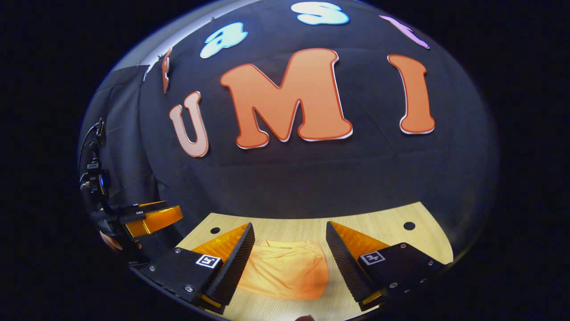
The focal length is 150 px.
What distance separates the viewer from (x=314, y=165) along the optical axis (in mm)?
453

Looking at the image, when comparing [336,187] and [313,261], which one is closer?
[313,261]

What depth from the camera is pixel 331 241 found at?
0.122 m

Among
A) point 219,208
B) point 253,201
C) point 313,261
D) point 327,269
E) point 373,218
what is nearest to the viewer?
point 327,269

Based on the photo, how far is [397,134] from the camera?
330mm

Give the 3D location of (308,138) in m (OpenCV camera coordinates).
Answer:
(0.069, -0.087, 0.414)

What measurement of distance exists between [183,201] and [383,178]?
1.012 metres

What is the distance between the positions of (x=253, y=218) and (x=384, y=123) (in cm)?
71.4

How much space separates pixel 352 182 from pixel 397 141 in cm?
22.0

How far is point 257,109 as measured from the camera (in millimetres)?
412

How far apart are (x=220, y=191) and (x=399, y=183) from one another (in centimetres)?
78.2

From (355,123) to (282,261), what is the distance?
53.7 cm

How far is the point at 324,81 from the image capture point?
1.065ft

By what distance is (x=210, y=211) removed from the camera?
74.9 cm

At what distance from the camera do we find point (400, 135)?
1.077 ft

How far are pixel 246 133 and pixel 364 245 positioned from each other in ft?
1.513

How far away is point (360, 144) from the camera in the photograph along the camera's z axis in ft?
1.252

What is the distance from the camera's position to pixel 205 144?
0.531 meters

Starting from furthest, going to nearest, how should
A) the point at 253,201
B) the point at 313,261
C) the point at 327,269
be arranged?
1. the point at 253,201
2. the point at 313,261
3. the point at 327,269

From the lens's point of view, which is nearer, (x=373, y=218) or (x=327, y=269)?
(x=327, y=269)

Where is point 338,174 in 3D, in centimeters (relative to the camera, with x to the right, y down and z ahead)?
(17.5, 3.9, 44.8)

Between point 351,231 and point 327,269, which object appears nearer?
point 351,231

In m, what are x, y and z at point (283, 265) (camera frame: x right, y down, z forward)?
(-0.007, 0.368, 0.345)
